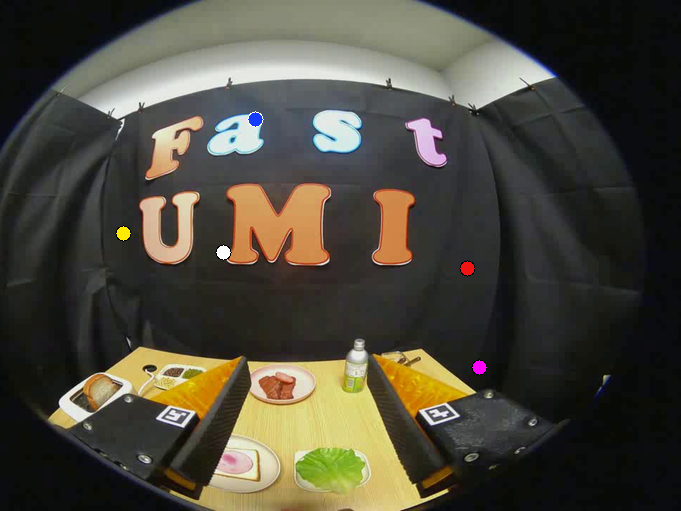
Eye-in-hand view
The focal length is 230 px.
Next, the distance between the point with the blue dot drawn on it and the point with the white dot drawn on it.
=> 695 mm
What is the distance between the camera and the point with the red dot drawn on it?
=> 861 mm
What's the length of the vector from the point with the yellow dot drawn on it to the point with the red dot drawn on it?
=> 1585 mm
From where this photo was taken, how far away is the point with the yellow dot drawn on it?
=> 762 mm
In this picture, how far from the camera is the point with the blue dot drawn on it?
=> 820 mm
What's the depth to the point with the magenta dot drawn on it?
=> 806 mm
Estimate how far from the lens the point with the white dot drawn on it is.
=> 821 mm
